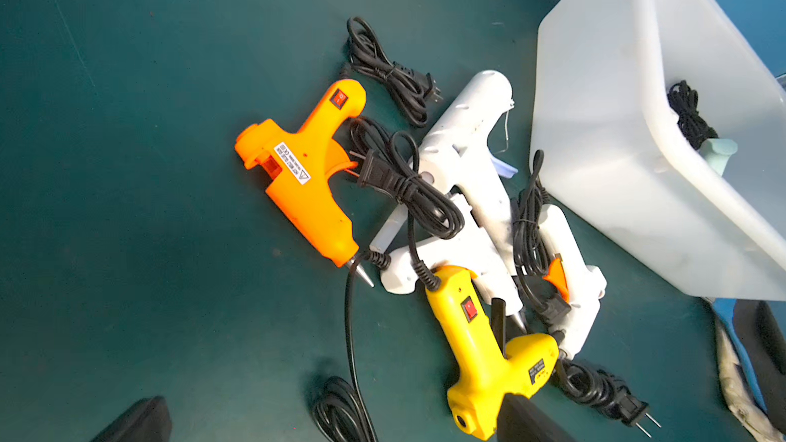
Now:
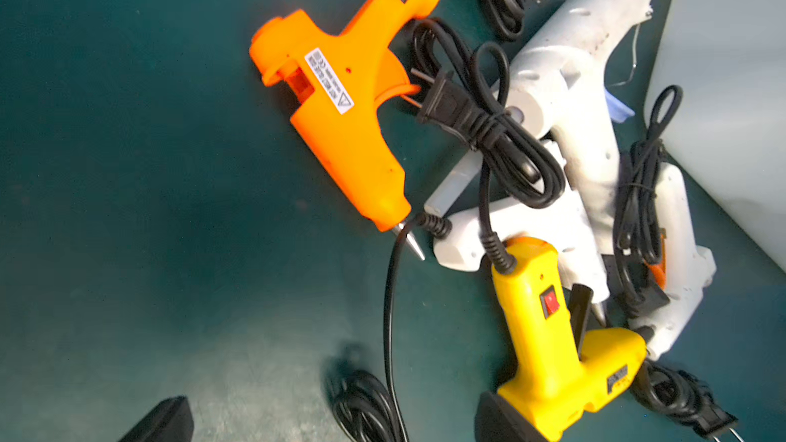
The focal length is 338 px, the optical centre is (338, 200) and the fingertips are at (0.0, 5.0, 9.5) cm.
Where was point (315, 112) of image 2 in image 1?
[284, 185]
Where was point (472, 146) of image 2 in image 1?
[398, 200]
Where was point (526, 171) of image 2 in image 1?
[435, 214]
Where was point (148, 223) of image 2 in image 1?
[162, 271]
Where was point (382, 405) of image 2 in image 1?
[351, 402]
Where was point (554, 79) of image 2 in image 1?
[449, 151]
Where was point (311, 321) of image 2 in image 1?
[290, 343]
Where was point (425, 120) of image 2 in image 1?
[363, 185]
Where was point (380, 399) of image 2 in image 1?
[349, 397]
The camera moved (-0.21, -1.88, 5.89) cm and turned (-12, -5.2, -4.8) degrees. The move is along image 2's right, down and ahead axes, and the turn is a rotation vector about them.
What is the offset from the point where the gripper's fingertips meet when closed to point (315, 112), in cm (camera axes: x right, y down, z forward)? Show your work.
In image 1: (284, 185)
Lens distortion: small
With the camera's turn undone = (284, 185) rotated by (12, 5.2, 4.8) degrees = (318, 110)
Parallax in x = 318 - 315 = 3 px, too small to triangulate
Depth: about 14.0 cm
Right of the camera: about -1.0 cm
Down from the camera: about -3.4 cm
From the fingertips = (right, down, depth) - fingertips = (-1.0, -3.4, 14.0) - (0.0, 5.0, 9.5) = (-1.0, -8.4, 4.5) cm
Between the fingers? no
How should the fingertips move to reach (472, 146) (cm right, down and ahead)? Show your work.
In image 1: (398, 200)
Lens distortion: small
With the camera's turn undone = (398, 200) rotated by (12, 5.2, 4.8) degrees = (435, 134)
Parallax in x = 435 - 472 = -37 px
Pixels from centre = 435 - 338 = 97 px
Depth = (focal length * move right - pixels from centre * move ahead) / parallax = (338 * (-0.21) - 97 * 5.89) / (-37) = (-70.98 - 571.33) / (-37) = -642.31 / (-37) = 17.4 cm
Right of the camera: about 6.9 cm
Down from the camera: about -2.6 cm
From the fingertips = (right, down, depth) - fingertips = (6.9, -2.6, 17.4) - (0.0, 5.0, 9.5) = (6.9, -7.6, 7.9) cm
Between the fingers? no
